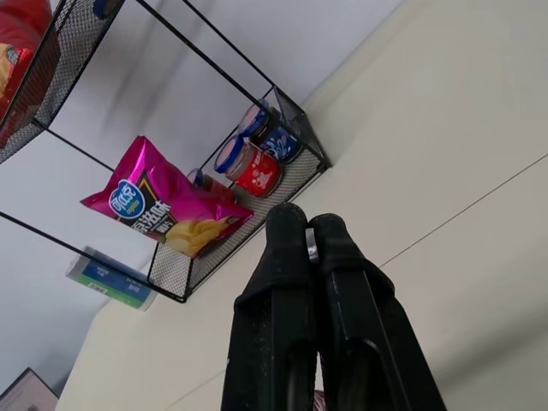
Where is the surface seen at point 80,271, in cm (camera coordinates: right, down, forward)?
(-32.0, 11.1, 56.2)

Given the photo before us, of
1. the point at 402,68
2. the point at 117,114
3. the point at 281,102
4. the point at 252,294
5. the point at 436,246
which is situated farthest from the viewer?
the point at 117,114

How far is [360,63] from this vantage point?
1.636ft

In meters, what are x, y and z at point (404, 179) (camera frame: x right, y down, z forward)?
(0.117, -0.023, 0.296)

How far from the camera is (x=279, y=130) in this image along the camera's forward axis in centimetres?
45.1

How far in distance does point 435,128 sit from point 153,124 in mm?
467

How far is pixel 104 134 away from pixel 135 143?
0.235 m

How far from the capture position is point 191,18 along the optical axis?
50.4 cm

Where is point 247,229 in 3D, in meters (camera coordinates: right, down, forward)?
(-0.034, 0.032, 0.471)

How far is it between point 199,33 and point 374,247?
430 mm

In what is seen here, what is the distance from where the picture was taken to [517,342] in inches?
6.67

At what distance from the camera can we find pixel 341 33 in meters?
0.530

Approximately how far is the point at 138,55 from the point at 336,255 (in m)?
0.566

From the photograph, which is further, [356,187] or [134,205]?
[134,205]

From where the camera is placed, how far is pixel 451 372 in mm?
185

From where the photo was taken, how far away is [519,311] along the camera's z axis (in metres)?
0.176

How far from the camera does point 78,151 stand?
2.023 ft

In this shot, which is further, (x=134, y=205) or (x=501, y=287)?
(x=134, y=205)

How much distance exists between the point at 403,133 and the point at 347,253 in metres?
0.293

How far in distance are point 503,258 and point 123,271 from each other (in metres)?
0.567

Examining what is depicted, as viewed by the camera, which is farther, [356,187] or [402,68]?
[402,68]

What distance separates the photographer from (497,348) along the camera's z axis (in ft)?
0.572

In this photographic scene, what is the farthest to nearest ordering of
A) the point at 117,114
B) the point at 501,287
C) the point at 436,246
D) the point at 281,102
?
the point at 117,114 → the point at 281,102 → the point at 436,246 → the point at 501,287
